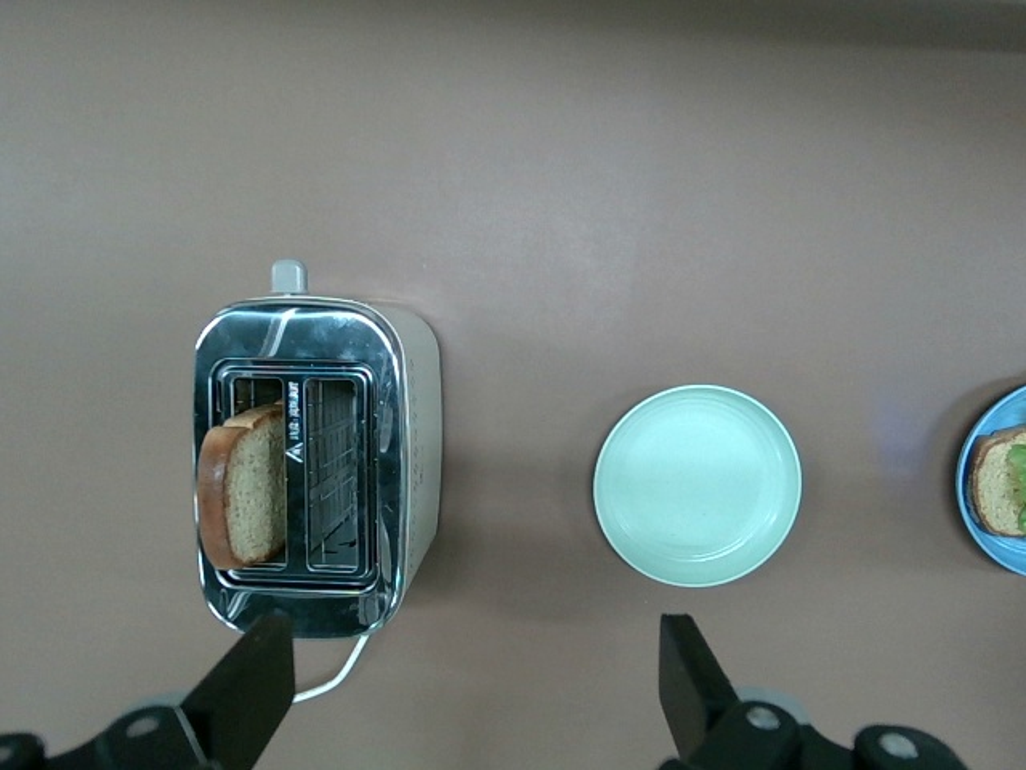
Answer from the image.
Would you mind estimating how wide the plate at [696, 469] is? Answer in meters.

About 0.199 m, judging by the image.

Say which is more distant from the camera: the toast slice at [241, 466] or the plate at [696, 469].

That would be the plate.

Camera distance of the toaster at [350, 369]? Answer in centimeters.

I'd say 42.9 cm.

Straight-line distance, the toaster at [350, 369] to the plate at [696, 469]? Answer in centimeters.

The distance is about 35.3 cm.

